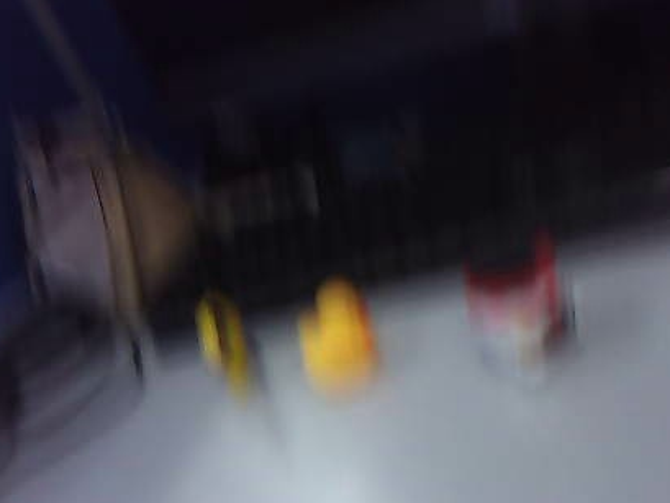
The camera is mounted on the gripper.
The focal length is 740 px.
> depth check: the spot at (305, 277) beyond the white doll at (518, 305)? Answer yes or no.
Yes
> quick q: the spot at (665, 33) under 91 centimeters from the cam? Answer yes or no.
Yes
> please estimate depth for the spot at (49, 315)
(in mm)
667 millimeters
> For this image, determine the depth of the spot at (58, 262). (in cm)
67.4 centimeters
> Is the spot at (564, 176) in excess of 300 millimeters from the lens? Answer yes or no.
Yes
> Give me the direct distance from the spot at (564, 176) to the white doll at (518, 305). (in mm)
141 millimeters
